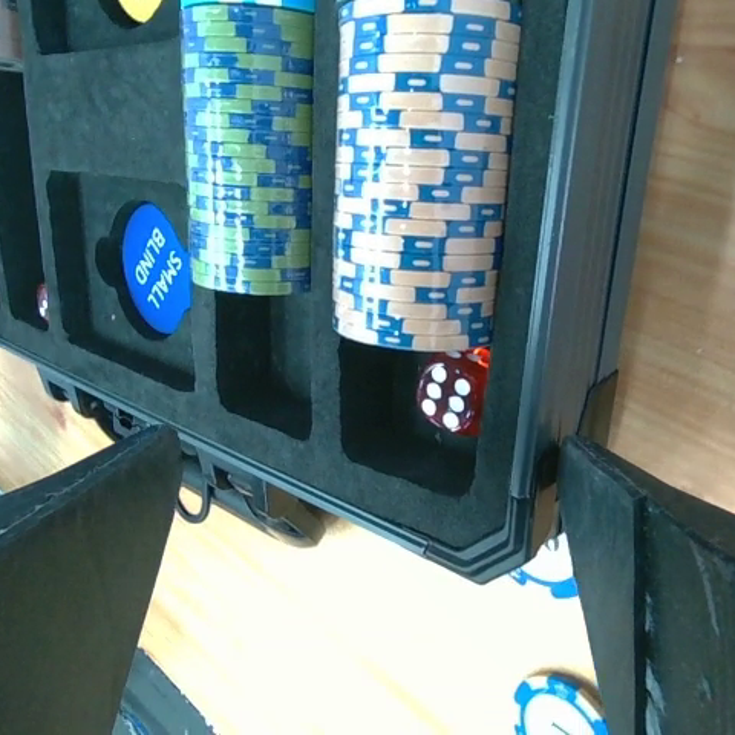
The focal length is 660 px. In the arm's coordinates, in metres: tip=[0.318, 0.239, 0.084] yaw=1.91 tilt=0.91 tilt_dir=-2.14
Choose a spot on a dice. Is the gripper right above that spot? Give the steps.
Dice: pixel (454, 375)
Where the gripper would land: (432, 417)
Offset right in the picture: about 0.013 m
Offset up in the picture: about 0.015 m
Picture right, in the arm's axes = (cos(yaw), sin(yaw)) = (cos(1.91), sin(1.91)) = (-0.333, 0.943)
Picture up, in the arm's axes = (-sin(yaw), cos(yaw)) = (-0.943, -0.333)
Move = offset right * picture right + offset up * picture up = 0.013 * (-0.333, 0.943) + 0.015 * (-0.943, -0.333) = (-0.018, 0.007) m
New position = tip + move = (0.318, 0.239) + (-0.018, 0.007) = (0.300, 0.246) m
Distance to move = sqrt((-0.018)^2 + 0.007^2) = 0.019 m
Lined up (within 0.02 m)? 0.019 < 0.02, so yes
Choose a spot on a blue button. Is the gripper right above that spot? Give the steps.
Blue button: pixel (156, 264)
Where the gripper would land: (432, 417)
Offset right in the picture: about -0.114 m
Offset up in the picture: about 0.036 m
Picture right, in the arm's axes = (cos(yaw), sin(yaw)) = (cos(1.91), sin(1.91)) = (-0.333, 0.943)
Picture up, in the arm's axes = (-sin(yaw), cos(yaw)) = (-0.943, -0.333)
Move = offset right * picture right + offset up * picture up = -0.114 * (-0.333, 0.943) + 0.036 * (-0.943, -0.333) = (0.004, -0.119) m
New position = tip + move = (0.318, 0.239) + (0.004, -0.119) = (0.322, 0.120) m
Distance to move = sqrt(0.004^2 + (-0.119)^2) = 0.119 m
Lined up (within 0.02 m)? 0.119 >= 0.02, so no
